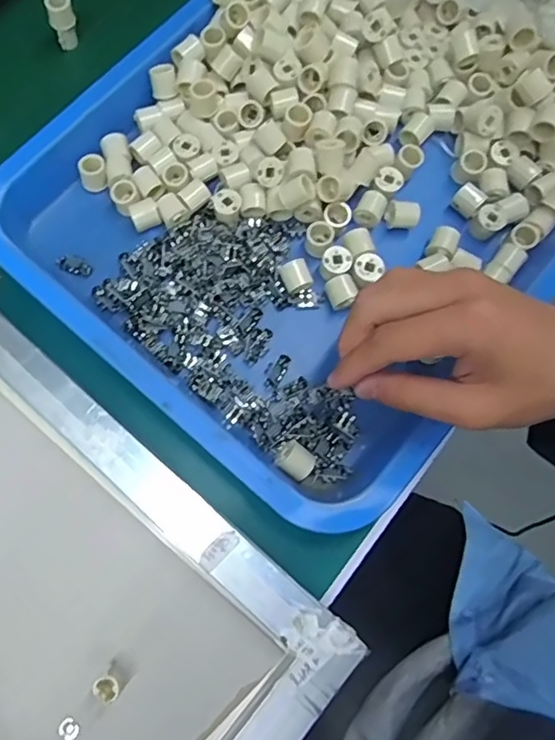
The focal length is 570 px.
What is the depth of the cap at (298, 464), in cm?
36.4
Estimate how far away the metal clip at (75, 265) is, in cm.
40.8
